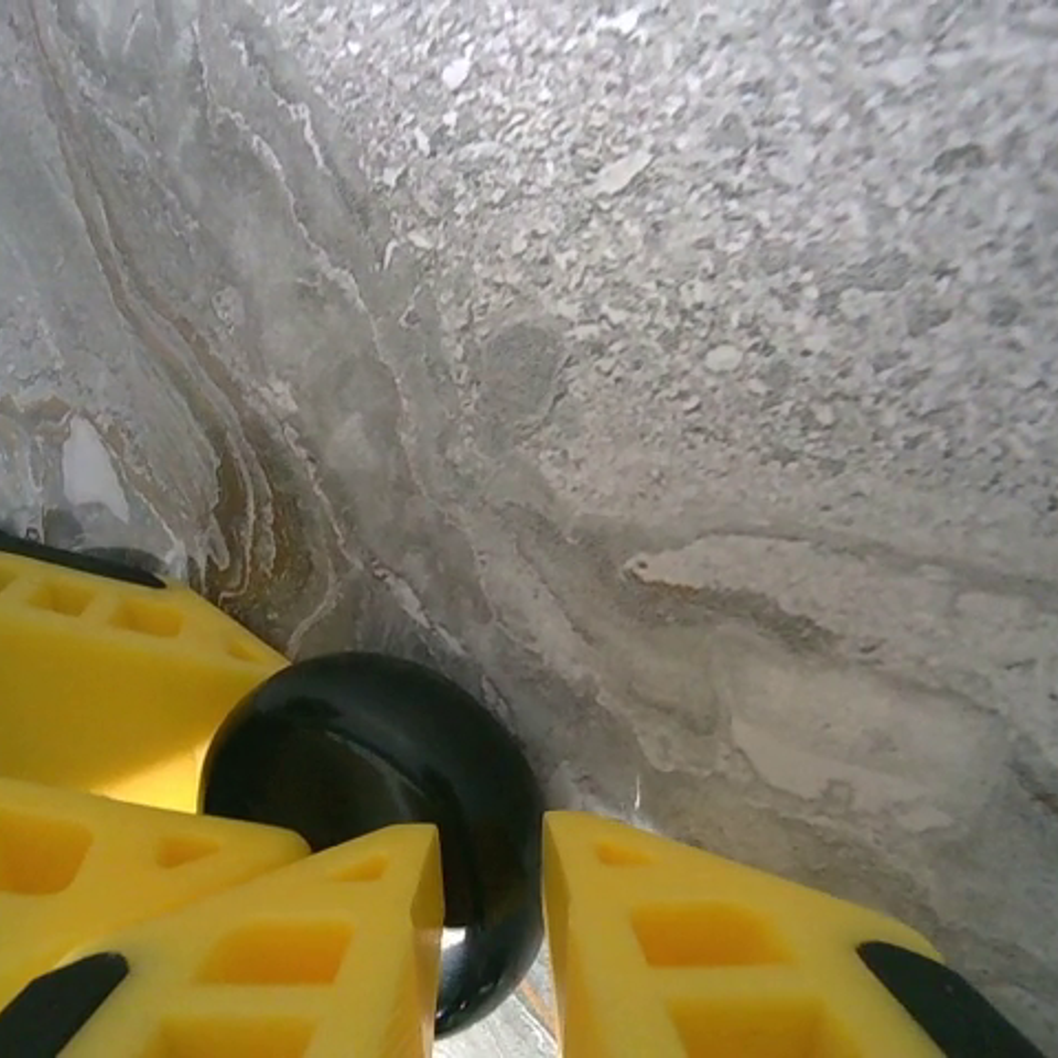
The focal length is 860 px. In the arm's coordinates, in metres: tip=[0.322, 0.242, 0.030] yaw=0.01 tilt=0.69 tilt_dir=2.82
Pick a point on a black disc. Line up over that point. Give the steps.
Black disc: pixel (353, 743)
Where the gripper would land: (494, 853)
Error right in the image ≈ -0.016 m
Error up in the image ≈ 0.010 m
Image right, in the arm's axes = (cos(yaw), sin(yaw)) = (cos(0.01), sin(0.01)) = (1.000, 0.010)
Image up, in the arm's axes = (-sin(yaw), cos(yaw)) = (-0.010, 1.000)
Move = error right · image right + error up · image up = -0.016 · (1.000, 0.010) + 0.010 · (-0.010, 1.000) = (-0.016, 0.010) m
New position = tip + move = (0.322, 0.242) + (-0.016, 0.010) = (0.306, 0.252) m
Distance to move = √((-0.016)² + 0.010²) = 0.019 m
Lined up already (within 0.02 m)? 0.019 < 0.02, so yes
